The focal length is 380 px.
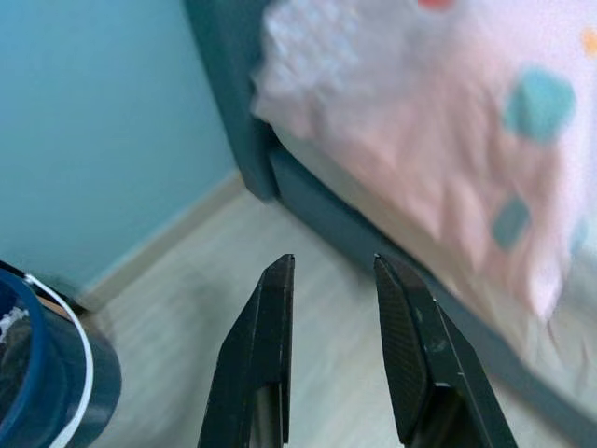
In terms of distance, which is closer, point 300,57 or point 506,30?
point 506,30

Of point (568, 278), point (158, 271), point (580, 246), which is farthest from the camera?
point (158, 271)

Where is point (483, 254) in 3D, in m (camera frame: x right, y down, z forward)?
(0.167, 0.030, 0.338)

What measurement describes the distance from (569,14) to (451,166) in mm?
134

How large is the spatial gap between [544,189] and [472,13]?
15.2 cm

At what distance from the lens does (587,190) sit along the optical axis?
10.59 inches

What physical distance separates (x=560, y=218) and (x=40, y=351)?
23.71 inches

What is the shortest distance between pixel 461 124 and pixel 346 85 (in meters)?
0.124

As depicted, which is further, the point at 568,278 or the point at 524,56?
the point at 568,278

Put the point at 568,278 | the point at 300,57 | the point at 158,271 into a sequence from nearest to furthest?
the point at 568,278 < the point at 300,57 < the point at 158,271

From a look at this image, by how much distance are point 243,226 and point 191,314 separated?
224mm

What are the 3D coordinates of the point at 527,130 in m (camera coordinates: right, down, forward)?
(0.174, -0.070, 0.284)

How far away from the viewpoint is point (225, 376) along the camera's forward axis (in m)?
0.069

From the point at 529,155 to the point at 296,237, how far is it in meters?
0.603

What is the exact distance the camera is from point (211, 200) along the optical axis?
2.718 feet

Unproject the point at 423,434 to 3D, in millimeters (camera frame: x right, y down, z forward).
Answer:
(24, 42, 73)

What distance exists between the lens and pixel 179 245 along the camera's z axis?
0.849 meters

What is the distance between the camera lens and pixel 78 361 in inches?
22.68

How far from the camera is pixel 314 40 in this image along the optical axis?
394mm

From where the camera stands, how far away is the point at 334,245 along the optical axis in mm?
839

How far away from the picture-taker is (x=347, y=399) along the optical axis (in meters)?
0.670

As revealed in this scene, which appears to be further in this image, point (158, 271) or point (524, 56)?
point (158, 271)

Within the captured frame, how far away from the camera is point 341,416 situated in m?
0.653
